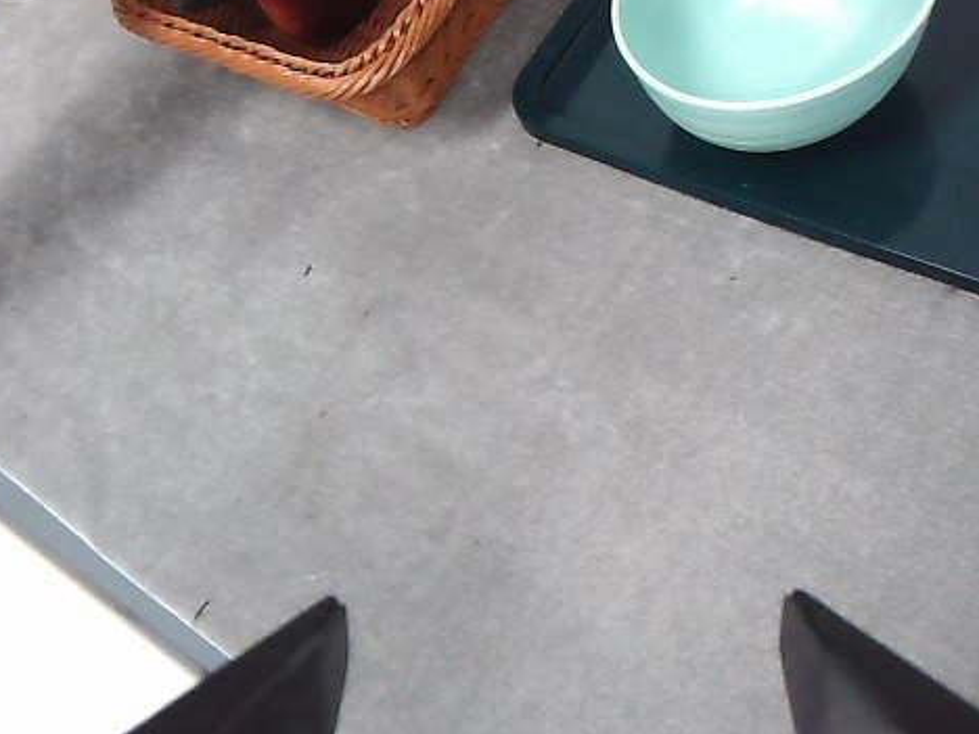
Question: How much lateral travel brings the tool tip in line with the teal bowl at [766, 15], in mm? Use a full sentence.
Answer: For the fingers to line up with the teal bowl at [766, 15], the hand should shift 88 mm right.

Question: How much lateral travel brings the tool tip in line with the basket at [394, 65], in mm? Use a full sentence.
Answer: For the fingers to line up with the basket at [394, 65], the hand should shift 71 mm left.

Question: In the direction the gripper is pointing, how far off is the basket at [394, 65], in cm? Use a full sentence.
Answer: Ignoring sideways offset, the basket at [394, 65] is ahead of the fingertips along the tool axis by 31.5 cm.

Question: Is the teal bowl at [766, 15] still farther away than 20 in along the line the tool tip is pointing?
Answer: nope

